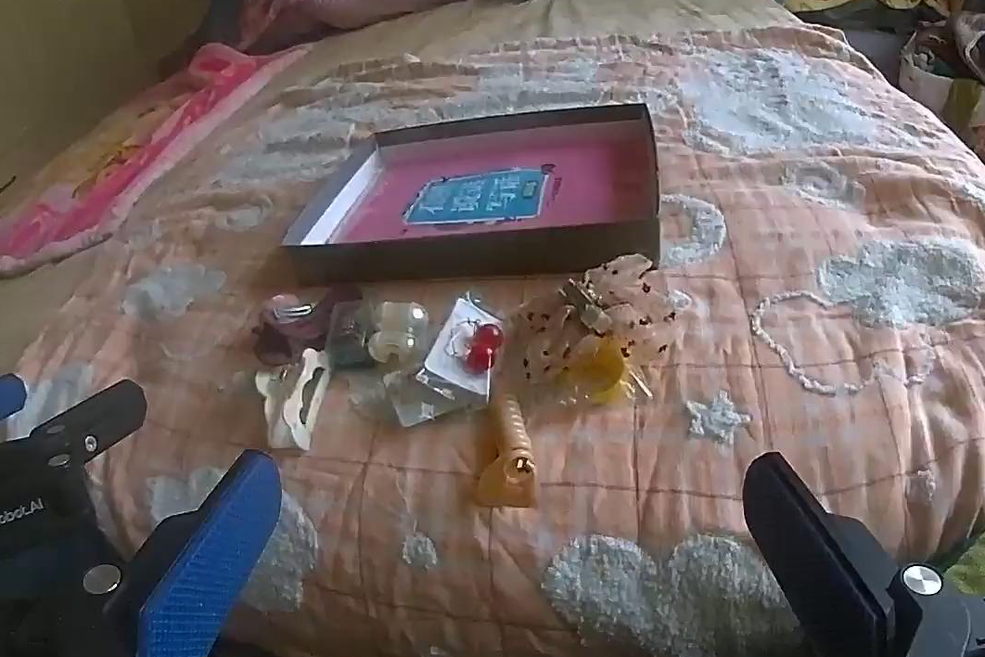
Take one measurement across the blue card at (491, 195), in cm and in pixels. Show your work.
Actual span ≈ 12.6 cm
Endpoints: (411, 203), (544, 191)
Span in pixels = √((544 − 411)² + (203 − 191)²) = 134 px
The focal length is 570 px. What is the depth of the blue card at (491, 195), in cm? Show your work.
Distance = focal length × actual span ÷ span in pixels = 570 × 12.6 ÷ 134 = 53.6 cm
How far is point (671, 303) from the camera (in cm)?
32.8
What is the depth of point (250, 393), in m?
0.372
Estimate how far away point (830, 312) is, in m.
0.334
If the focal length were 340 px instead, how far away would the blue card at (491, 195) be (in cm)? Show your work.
Distance = focal length × actual span ÷ span in pixels = 340 × 12.6 ÷ 134 = 32.0 cm
